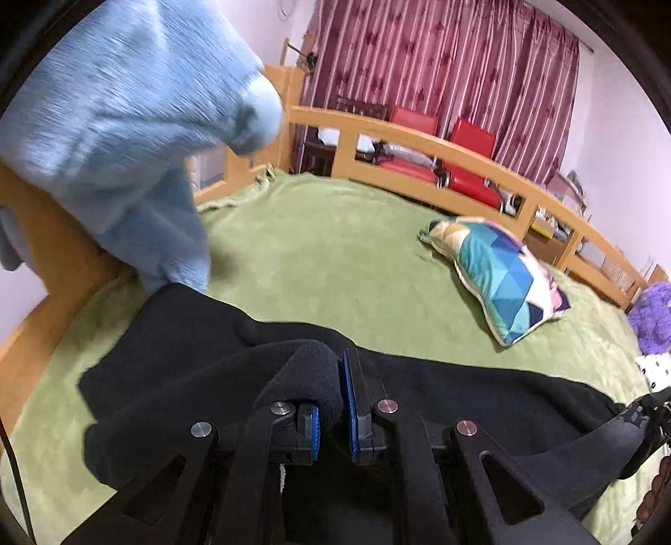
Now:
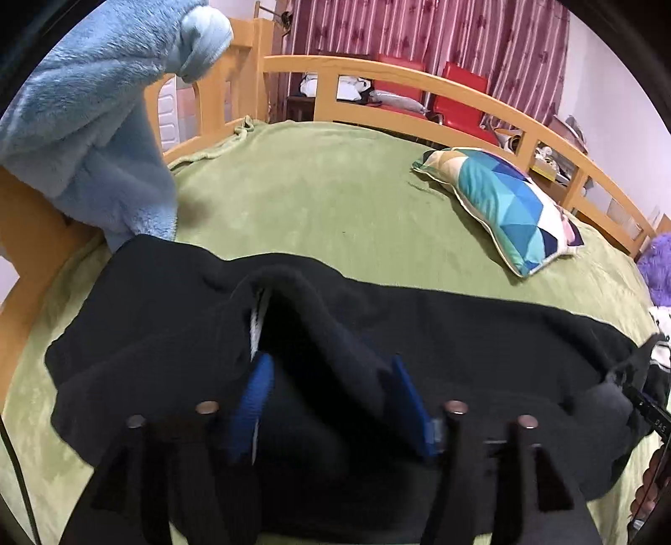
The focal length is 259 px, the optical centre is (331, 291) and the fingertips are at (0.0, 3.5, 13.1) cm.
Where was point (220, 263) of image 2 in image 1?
[254, 323]
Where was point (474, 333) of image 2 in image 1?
[459, 395]
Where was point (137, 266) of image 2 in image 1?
[177, 315]
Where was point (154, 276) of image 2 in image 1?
[193, 327]
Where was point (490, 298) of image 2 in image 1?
[476, 366]
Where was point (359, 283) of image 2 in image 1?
[369, 352]
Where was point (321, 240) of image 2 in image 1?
[337, 304]
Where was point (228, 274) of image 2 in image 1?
[261, 334]
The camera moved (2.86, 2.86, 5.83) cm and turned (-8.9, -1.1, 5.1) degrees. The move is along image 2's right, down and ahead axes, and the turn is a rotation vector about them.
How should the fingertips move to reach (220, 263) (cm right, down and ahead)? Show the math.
Match in image 1: (254, 323)
Lens distortion: too large to triangulate
Depth ~ 25.3 cm
Right of the camera ~ -11.7 cm
Down from the camera ~ -3.0 cm
Offset = (right, down, depth) - fingertips = (-11.7, -3.0, 25.3) - (0.0, 3.5, 13.1) = (-11.7, -6.5, 12.2) cm
Between the fingers? no
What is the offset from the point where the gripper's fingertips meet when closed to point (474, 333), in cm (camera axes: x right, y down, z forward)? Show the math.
Match in image 1: (459, 395)
Lens distortion: too large to triangulate
Depth ~ 23.6 cm
Right of the camera ~ 14.8 cm
Down from the camera ~ 4.3 cm
Offset = (right, down, depth) - fingertips = (14.8, 4.3, 23.6) - (0.0, 3.5, 13.1) = (14.8, 0.8, 10.5) cm
Between the fingers? no
